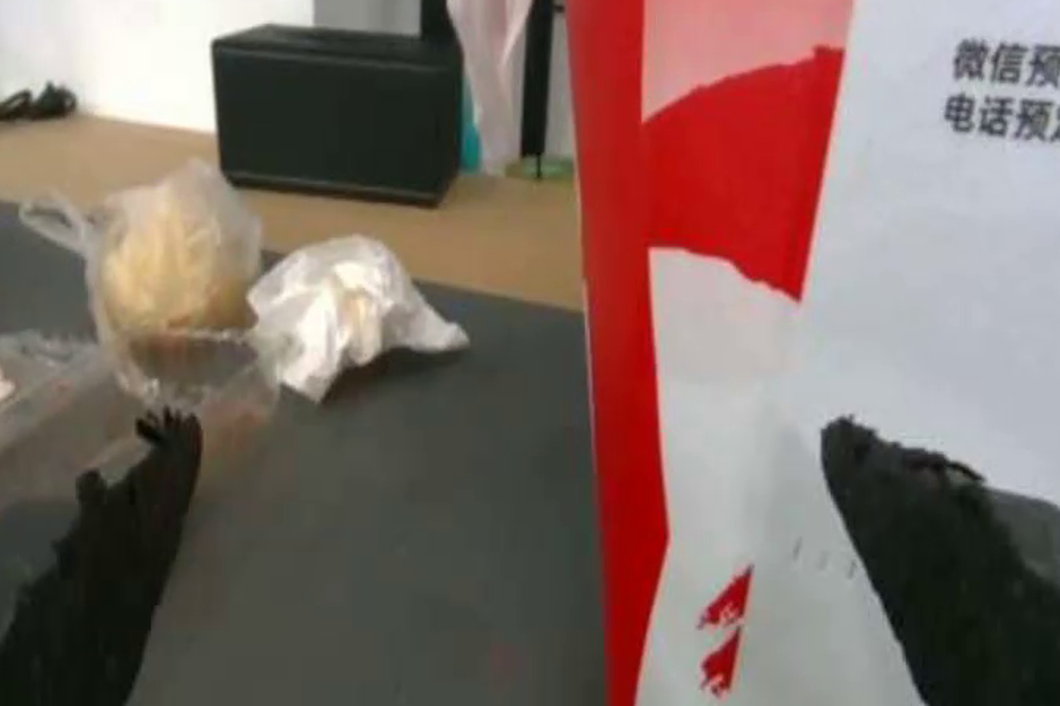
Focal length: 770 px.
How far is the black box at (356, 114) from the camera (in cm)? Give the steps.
Physical span: about 21.3 cm
Edge pixels: (216, 100), (459, 125)
Span in pixels = sqrt((459 - 216)^2 + (125 - 100)^2) = 244 px
Depth = focal length * physical span / span in pixels = 770 * 21.3 / 244 = 67.2 cm
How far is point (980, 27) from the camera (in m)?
0.115
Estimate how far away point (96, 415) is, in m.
0.369
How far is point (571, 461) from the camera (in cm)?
37.1
